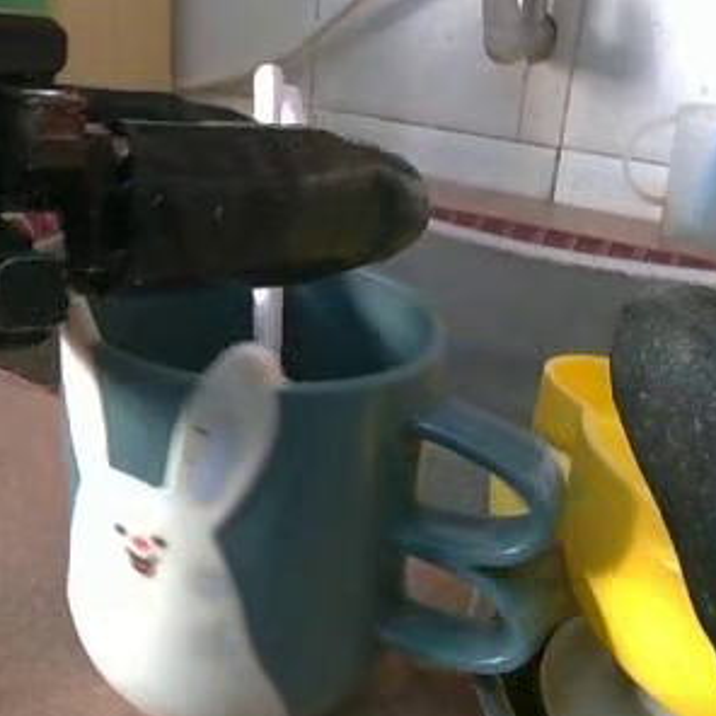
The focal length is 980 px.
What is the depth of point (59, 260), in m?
0.149
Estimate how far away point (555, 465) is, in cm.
19.2
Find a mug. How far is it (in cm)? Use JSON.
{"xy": [250, 523], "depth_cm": 18.1}
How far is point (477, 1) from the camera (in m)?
0.657
